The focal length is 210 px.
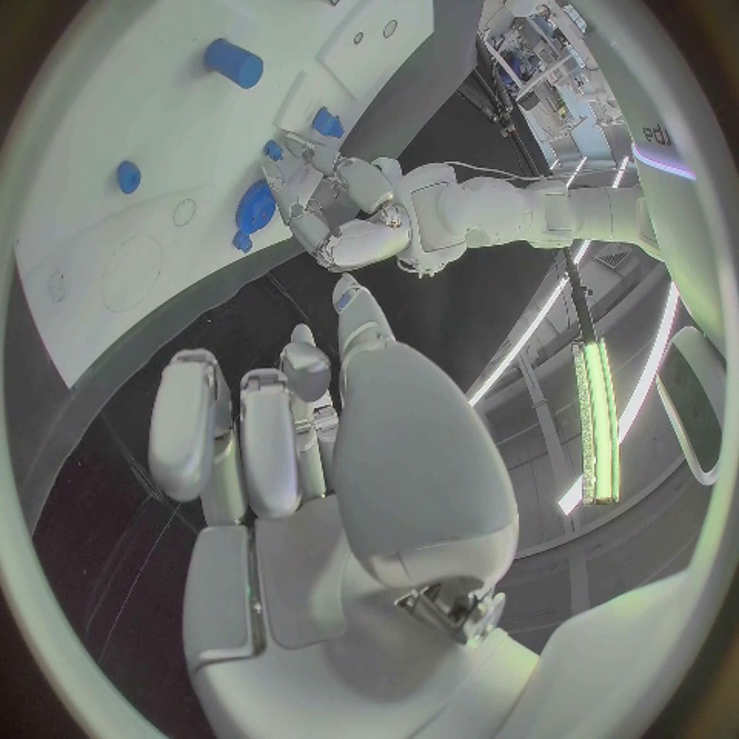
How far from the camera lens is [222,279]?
0.852 feet

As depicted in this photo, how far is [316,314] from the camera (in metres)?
1.069

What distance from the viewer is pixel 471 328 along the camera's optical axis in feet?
3.398

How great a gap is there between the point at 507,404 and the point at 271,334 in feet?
9.436

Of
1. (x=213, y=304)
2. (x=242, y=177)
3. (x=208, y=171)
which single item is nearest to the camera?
(x=208, y=171)

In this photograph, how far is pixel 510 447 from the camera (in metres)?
2.183

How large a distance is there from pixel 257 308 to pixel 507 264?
1273mm

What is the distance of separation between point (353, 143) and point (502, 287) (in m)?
0.995

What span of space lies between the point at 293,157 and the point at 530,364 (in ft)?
9.993

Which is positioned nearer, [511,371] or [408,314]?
[408,314]

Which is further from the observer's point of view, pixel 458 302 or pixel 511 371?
pixel 511 371

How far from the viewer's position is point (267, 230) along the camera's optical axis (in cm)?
28.2

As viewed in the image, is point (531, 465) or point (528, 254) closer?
point (528, 254)

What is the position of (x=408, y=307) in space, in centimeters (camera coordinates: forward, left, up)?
(100.6, -23.3, 24.7)

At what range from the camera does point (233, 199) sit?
0.556 ft

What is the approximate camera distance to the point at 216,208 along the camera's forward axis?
0.156 meters

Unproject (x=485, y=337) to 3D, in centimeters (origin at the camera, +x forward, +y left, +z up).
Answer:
(104.9, -69.9, 13.9)

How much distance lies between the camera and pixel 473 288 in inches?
37.28

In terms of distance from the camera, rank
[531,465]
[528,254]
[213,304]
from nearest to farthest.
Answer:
[213,304] < [528,254] < [531,465]

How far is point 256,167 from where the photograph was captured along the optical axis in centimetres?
16.4

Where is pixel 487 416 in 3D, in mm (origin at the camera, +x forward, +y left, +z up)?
(2611, -1778, -544)

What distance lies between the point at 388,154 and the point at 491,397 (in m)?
2.939

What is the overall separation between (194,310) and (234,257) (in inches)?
3.31
